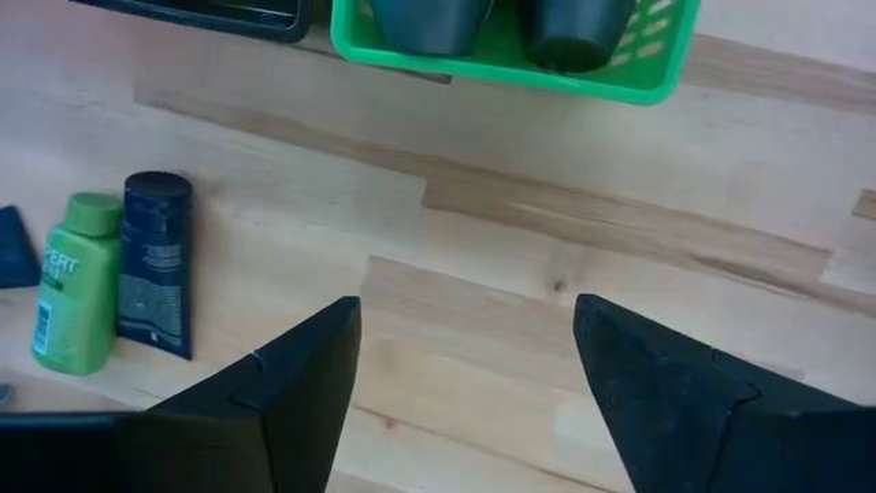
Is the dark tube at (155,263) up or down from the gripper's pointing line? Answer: Down
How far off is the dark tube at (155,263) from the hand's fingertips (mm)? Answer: About 185 mm
